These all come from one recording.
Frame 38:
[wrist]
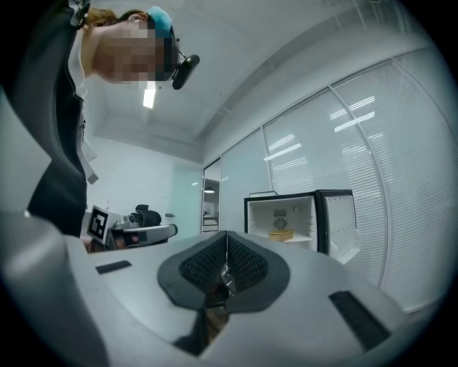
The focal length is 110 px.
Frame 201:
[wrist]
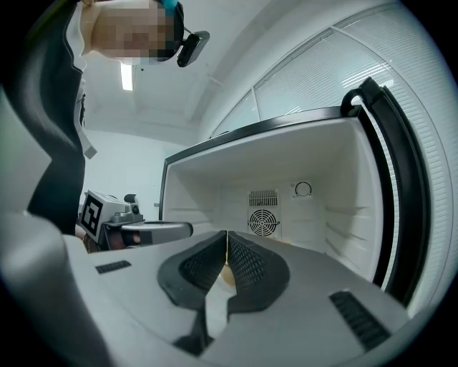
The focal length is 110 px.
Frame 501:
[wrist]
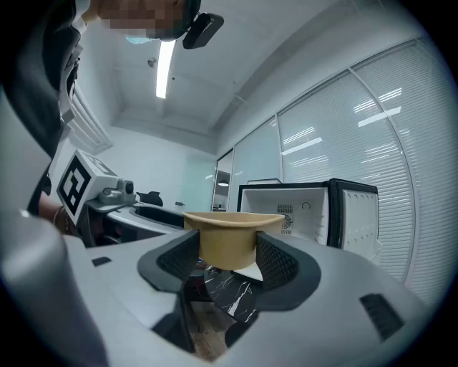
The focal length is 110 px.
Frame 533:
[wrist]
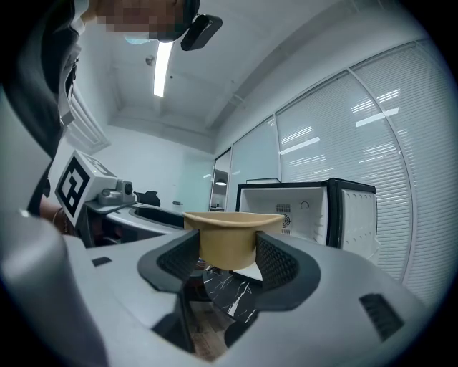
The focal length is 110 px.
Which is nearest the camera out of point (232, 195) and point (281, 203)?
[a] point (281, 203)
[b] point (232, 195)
[a]
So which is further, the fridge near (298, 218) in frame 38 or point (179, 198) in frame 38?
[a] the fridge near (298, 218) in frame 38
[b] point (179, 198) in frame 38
[b]
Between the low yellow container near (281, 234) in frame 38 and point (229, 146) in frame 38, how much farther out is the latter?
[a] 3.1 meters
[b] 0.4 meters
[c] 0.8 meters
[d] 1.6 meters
[d]
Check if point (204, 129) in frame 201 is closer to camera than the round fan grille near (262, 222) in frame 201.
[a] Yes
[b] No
[b]
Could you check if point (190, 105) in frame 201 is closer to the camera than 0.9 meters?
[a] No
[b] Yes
[a]
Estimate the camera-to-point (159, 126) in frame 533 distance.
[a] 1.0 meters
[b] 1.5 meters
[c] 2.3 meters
[c]
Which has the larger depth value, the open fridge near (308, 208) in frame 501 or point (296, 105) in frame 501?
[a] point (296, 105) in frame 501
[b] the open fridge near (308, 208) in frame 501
[a]
